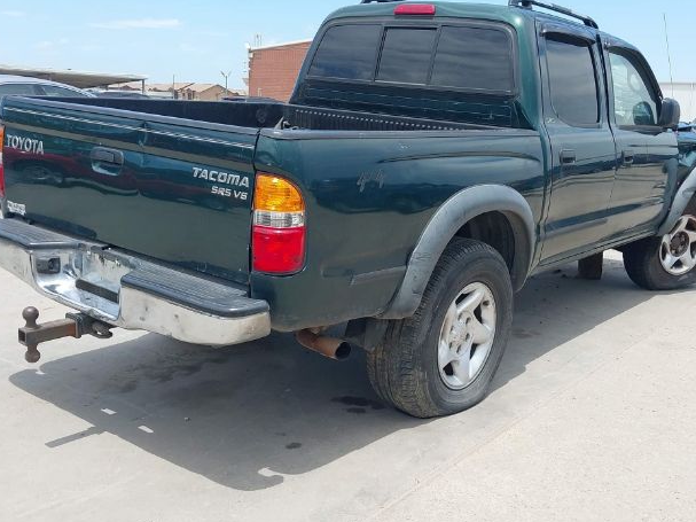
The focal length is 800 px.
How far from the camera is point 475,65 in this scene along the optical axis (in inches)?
183

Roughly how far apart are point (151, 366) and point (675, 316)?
394 centimetres

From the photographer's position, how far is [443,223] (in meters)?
3.61

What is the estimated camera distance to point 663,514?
3167mm

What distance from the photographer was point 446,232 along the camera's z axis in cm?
361

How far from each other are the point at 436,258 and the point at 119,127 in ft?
4.89

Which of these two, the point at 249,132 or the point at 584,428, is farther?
the point at 584,428

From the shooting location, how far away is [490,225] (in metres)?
4.29

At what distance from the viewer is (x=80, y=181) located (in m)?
3.72

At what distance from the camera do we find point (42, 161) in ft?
12.9

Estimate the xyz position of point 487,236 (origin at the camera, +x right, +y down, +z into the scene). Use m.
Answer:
(0.76, -0.13, 4.36)

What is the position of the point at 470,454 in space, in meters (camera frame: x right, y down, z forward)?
(0.56, 0.88, 3.63)

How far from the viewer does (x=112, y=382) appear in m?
4.38

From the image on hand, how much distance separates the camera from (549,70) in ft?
15.3

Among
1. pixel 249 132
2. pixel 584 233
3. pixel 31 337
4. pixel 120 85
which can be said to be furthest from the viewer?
pixel 120 85

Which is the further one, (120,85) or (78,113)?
(120,85)

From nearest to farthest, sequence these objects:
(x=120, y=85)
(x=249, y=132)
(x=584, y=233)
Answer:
(x=249, y=132) < (x=584, y=233) < (x=120, y=85)

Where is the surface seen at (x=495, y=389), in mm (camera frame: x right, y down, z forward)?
(827, 717, 4456)

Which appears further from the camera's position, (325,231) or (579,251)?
(579,251)

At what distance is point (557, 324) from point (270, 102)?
2586mm

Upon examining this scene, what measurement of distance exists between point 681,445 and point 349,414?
1.62 metres

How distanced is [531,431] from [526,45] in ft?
7.02

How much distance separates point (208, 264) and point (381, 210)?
0.74 meters
